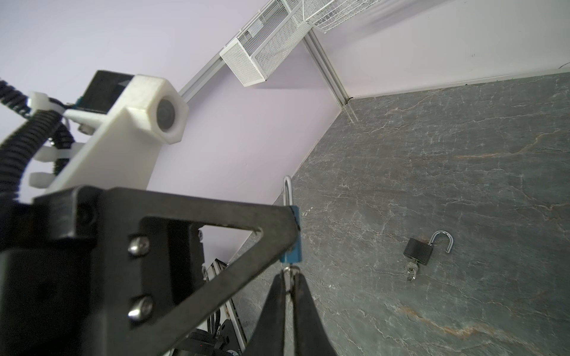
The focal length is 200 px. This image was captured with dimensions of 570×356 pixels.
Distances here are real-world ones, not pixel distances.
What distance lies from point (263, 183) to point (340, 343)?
46.8cm

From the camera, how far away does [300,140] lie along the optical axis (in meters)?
0.74

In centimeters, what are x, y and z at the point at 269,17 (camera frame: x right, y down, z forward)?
(-5.5, -41.7, 57.9)

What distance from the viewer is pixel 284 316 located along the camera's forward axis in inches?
2.87

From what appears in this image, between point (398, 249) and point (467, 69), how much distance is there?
0.43 metres

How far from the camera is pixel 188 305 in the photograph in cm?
7.5

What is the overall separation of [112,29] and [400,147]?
70.4 cm

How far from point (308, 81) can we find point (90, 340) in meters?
0.76

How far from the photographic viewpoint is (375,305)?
12.35 inches

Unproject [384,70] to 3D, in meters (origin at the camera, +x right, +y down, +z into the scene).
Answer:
(0.291, -0.284, 0.603)

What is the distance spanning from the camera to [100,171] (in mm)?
103

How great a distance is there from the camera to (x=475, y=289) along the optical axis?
25.5 cm

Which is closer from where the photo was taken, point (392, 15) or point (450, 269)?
point (450, 269)

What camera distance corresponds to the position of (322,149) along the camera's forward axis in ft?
2.18

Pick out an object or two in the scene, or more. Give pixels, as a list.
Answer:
- key (289, 271)

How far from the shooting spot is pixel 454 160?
0.37 m

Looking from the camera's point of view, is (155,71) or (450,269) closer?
(450,269)

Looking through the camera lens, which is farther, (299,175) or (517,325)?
(299,175)
